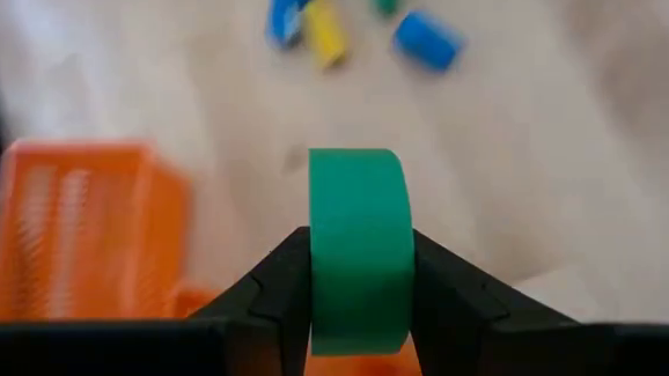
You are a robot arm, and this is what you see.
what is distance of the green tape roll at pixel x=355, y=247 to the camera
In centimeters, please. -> about 8.5cm
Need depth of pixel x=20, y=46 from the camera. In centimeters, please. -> about 31.9cm
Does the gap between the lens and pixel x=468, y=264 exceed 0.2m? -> no
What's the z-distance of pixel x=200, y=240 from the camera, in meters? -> about 0.260m
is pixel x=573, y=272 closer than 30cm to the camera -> yes
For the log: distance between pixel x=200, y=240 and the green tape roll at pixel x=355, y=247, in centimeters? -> about 20.2cm
